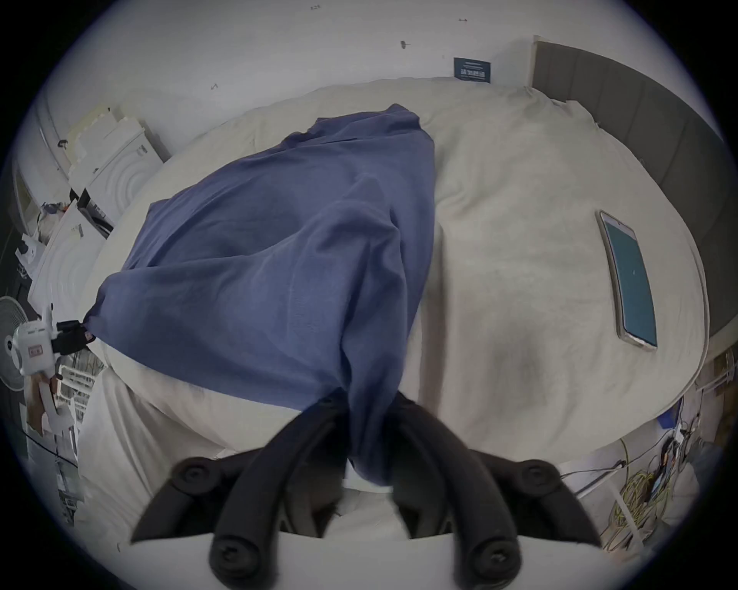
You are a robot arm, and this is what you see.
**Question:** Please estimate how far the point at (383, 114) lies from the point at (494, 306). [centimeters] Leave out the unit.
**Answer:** 31.8

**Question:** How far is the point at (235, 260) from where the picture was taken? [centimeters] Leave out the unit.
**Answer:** 18.4

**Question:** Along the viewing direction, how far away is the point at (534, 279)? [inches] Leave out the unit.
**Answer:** 5.6

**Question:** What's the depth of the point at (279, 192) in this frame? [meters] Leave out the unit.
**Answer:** 0.220

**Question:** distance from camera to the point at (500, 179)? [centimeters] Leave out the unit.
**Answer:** 19.7

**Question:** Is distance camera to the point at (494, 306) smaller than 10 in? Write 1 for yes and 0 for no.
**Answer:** 1

